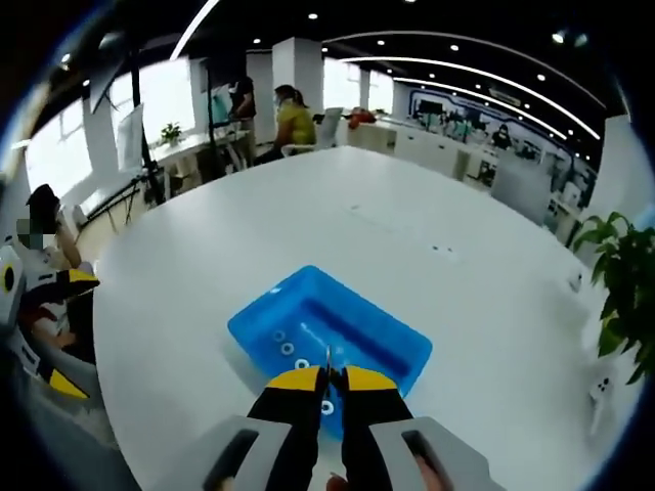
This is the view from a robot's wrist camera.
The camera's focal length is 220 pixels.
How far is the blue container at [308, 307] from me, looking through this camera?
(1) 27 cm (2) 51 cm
1
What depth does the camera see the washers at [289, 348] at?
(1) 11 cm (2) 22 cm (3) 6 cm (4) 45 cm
2
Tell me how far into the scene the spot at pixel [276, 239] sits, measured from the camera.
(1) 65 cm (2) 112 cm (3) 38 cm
3
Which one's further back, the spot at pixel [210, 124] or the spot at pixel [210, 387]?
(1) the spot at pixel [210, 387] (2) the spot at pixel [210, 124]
2
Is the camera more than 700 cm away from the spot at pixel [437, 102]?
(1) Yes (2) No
2
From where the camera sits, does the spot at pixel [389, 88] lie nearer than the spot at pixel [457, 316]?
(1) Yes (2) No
2
